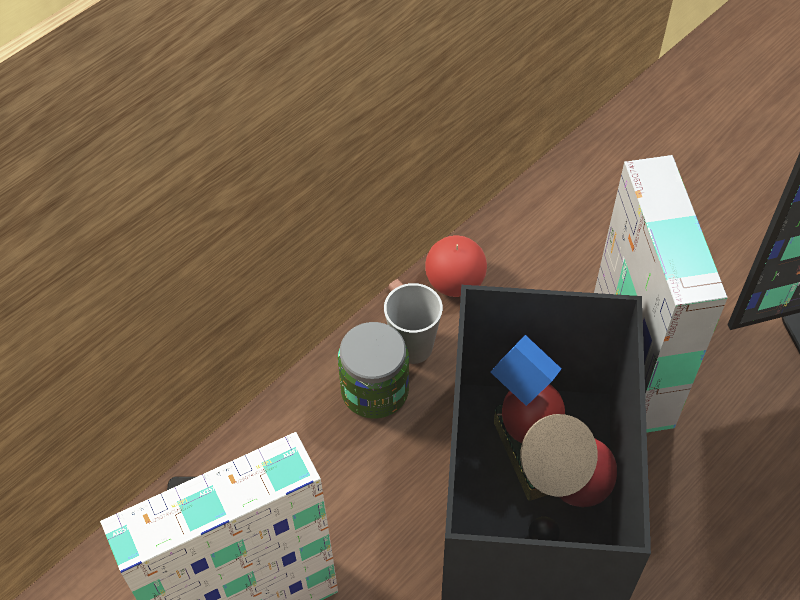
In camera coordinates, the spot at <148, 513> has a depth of 1.1 meters.
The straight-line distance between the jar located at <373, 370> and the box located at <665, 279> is 0.4 meters.
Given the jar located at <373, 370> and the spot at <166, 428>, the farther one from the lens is the spot at <166, 428>.
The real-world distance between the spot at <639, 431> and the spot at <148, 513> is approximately 0.5 meters.
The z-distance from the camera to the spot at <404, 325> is 1.5 meters.
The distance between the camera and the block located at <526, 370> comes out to 1.3 meters.
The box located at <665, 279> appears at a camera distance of 1.2 meters.
